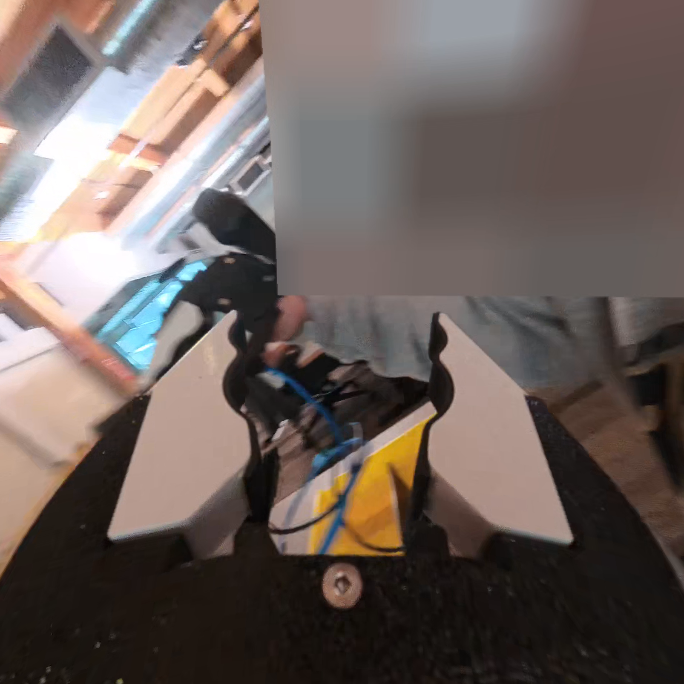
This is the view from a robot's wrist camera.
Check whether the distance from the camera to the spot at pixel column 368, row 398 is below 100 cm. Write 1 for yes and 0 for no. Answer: 0
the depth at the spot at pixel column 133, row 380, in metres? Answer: About 3.505 m from the camera.
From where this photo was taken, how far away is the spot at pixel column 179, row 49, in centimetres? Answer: 224.0 cm or so.
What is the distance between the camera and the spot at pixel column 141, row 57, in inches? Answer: 82.1 in.
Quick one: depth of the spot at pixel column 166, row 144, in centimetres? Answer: Roughly 471.3 cm from the viewpoint.
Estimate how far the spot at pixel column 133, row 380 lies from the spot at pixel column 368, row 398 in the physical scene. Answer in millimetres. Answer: Roughly 2517 mm in a straight line.
